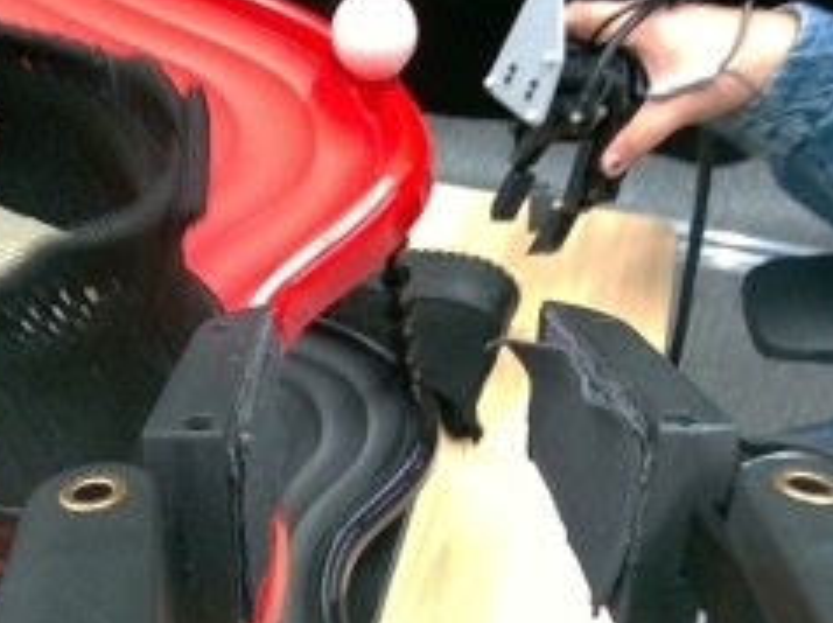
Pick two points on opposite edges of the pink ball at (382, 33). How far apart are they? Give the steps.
Actual size ≈ 2.9 cm
Opposite edges: (334, 33), (414, 33)
Size in the image = 414 - 334 = 80 px
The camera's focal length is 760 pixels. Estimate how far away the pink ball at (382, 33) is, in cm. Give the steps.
Depth = focal length × actual size / size in the image = 760 × 2.9 / 80 = 27.6 cm
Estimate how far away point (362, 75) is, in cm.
28.4
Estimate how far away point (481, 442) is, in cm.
55.8
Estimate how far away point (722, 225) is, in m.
1.441
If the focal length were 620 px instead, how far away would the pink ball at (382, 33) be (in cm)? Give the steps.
Depth = focal length × actual size / size in the image = 620 × 2.9 / 80 = 22.5 cm
